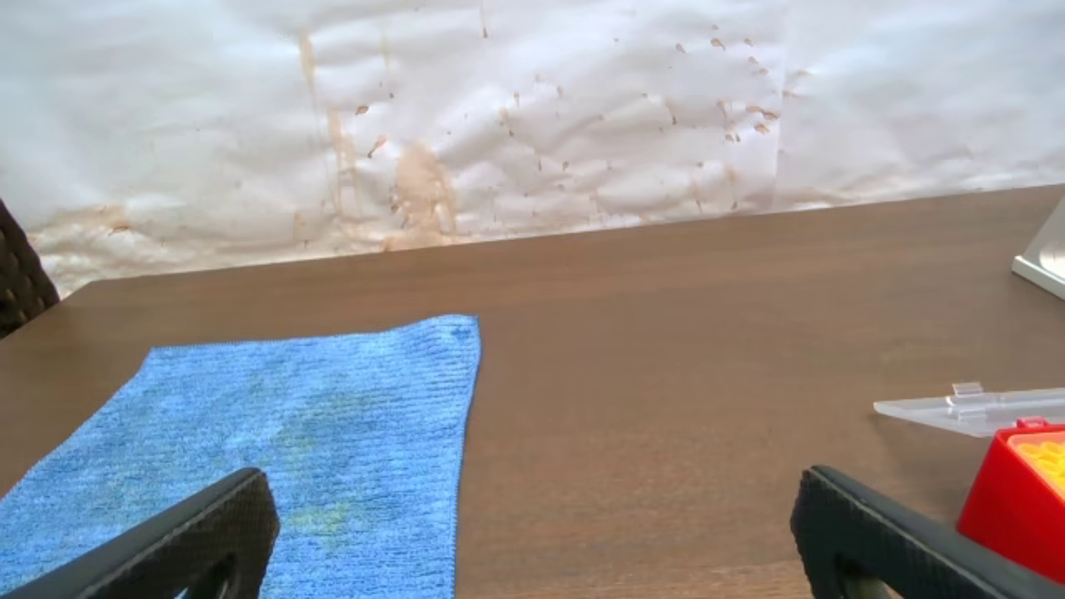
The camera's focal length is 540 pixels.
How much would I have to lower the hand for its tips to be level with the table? around 16.6 cm
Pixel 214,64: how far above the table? around 21.3 cm
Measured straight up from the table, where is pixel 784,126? around 9.3 cm
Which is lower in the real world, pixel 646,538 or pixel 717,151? pixel 646,538
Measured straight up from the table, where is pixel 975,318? around 0.0 cm
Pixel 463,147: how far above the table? around 10.5 cm
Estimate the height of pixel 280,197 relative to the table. around 7.3 cm
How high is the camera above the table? around 24.5 cm
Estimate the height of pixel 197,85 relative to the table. around 19.6 cm
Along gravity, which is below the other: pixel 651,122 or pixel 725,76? pixel 651,122
